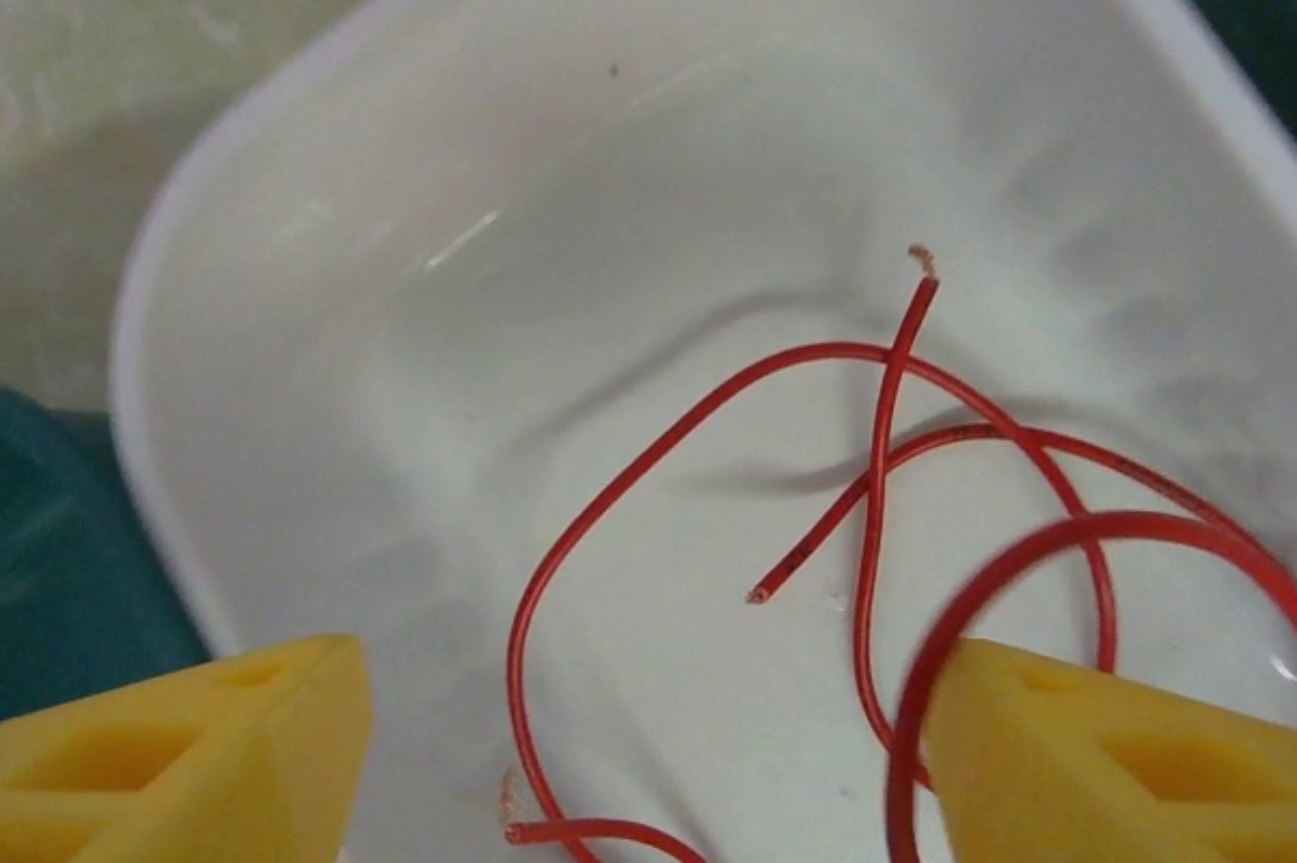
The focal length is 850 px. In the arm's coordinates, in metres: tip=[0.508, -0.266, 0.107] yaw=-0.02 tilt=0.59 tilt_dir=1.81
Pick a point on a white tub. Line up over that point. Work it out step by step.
White tub: pixel (268, 277)
Spot straight below the gripper: (716, 529)
Offset right in the picture ≈ -0.077 m
Offset up in the picture ≈ 0.047 m
Picture right, in the arm's axes = (cos(yaw), sin(yaw)) = (cos(-0.02), sin(-0.02)) = (1.000, -0.020)
Picture up, in the arm's axes = (-sin(yaw), cos(yaw)) = (0.020, 1.000)
Move = offset right · picture right + offset up · picture up = -0.077 · (1.000, -0.020) + 0.047 · (0.020, 1.000) = (-0.076, 0.049) m
Target = tip + move = (0.508, -0.266) + (-0.076, 0.049) = (0.432, -0.217) m
Length of the move = √((-0.076)² + 0.049²) = 0.090 m
Already lined up (within 0.02 m)? 0.090 ≥ 0.02, so no
